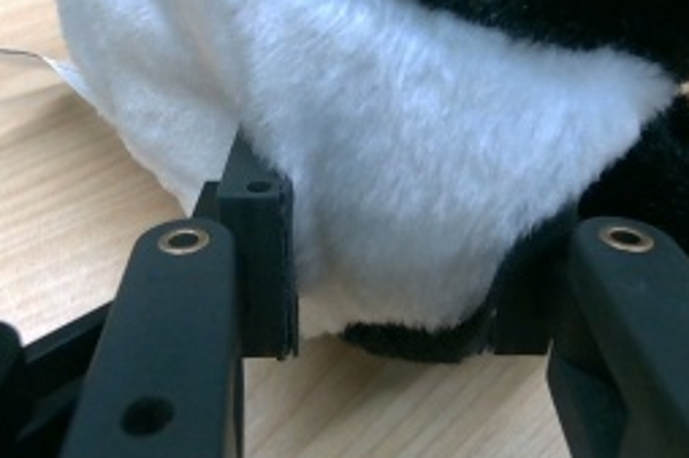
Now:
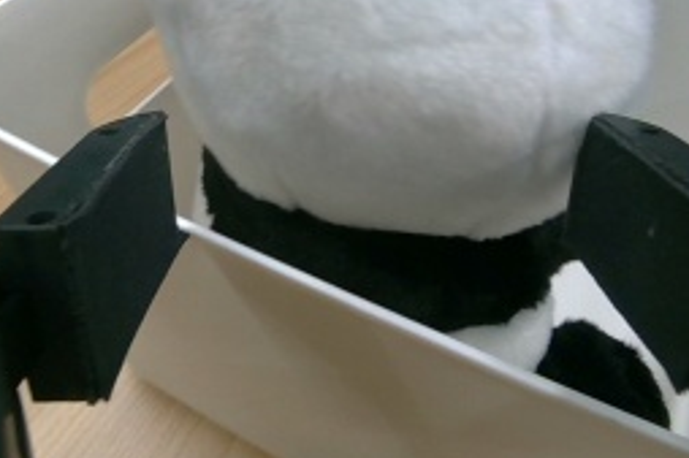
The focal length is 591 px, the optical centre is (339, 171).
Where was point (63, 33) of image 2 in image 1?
out of view
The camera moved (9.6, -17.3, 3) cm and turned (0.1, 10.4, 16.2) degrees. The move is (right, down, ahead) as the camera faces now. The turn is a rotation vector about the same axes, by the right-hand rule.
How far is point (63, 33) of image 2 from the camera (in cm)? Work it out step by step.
In image 1: out of view, so can't triangulate
Depth ≈ 17.8 cm
